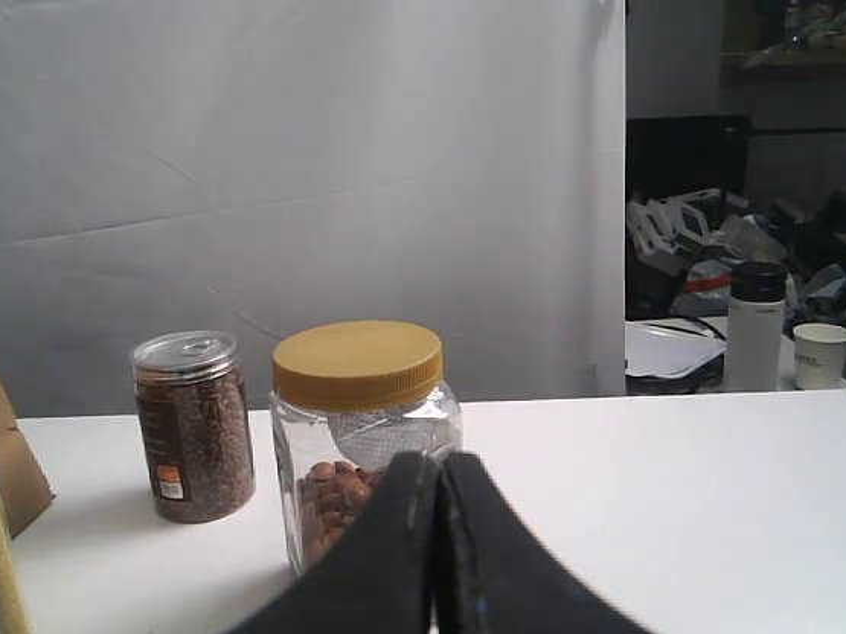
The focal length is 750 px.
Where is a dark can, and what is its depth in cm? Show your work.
Position in the image: (191, 400)
Edges: (182, 332), (207, 521)
Size in the image = sqrt((207 - 182)**2 + (521 - 332)**2) = 191 px
Actual size ~ 13.8 cm
Distance = focal length * actual size / size in the image = 750 * 13.8 / 191 = 54.2 cm
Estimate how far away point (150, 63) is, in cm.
85.1
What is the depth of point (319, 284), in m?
0.939
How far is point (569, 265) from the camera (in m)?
0.929
